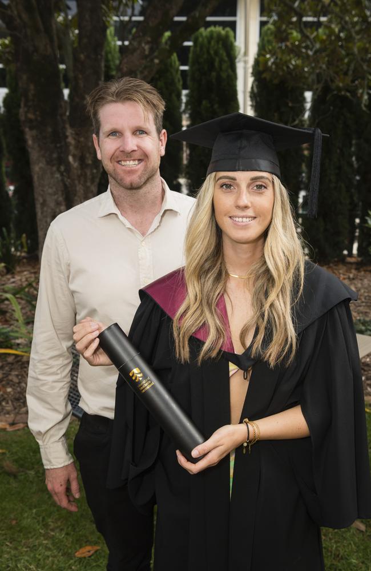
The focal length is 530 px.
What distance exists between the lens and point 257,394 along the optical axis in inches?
68.6

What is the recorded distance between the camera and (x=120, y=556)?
2363 millimetres

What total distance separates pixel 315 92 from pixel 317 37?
4.35ft

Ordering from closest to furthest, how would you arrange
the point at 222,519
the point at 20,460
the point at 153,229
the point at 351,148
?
the point at 222,519, the point at 153,229, the point at 20,460, the point at 351,148

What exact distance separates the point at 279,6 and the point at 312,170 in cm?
480

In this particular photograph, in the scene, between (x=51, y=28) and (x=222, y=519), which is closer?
(x=222, y=519)

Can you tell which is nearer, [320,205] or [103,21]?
[103,21]

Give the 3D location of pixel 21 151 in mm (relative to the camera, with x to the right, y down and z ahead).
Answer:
(-2494, -2041, 8133)

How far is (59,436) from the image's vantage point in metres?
2.29

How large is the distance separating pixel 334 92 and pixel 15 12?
14.8ft

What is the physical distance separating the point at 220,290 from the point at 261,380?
0.35 metres

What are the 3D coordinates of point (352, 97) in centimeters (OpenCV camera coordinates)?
(239, -269, 764)

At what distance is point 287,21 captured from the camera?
19.8 ft

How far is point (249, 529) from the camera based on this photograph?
1.78m

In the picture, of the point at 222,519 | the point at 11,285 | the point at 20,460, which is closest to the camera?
the point at 222,519

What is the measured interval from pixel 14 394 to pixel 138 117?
312cm

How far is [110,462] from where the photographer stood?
2.06 meters

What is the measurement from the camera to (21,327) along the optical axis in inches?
193

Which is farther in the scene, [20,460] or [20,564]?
[20,460]

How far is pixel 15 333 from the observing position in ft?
15.7

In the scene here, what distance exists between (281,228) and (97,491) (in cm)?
141

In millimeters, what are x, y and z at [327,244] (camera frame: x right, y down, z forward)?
(2203, -631, 8250)

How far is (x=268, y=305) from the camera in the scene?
1.77 m
